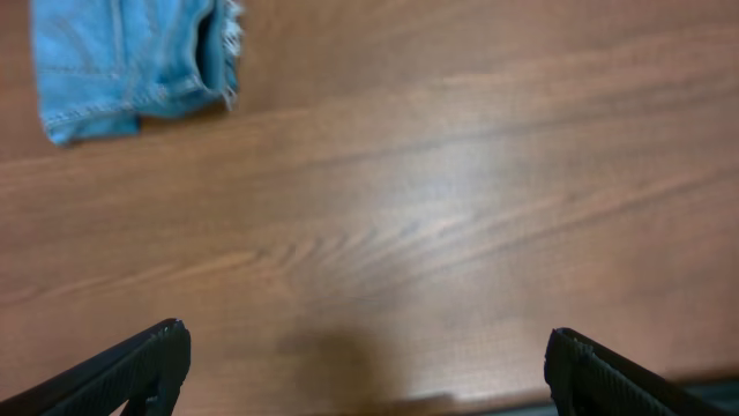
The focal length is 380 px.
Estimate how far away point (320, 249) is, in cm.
42.6
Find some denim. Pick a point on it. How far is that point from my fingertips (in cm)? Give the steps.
Where the fingertips would meet: at (366, 341), depth ≈ 9.5 cm
Denim: at (134, 57), depth ≈ 40.9 cm
Ahead = object depth - fingertip depth = 40.9 - 9.5 = 31.4 cm
Right of the fingertips ≈ -25.9 cm
Down from the fingertips ≈ -20.1 cm
Total distance = √(ahead² + right² + down²) = √(31.4² + (-25.9)² + (-20.1)²) = 45.4 cm
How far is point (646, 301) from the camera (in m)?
0.39
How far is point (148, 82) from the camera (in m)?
0.39
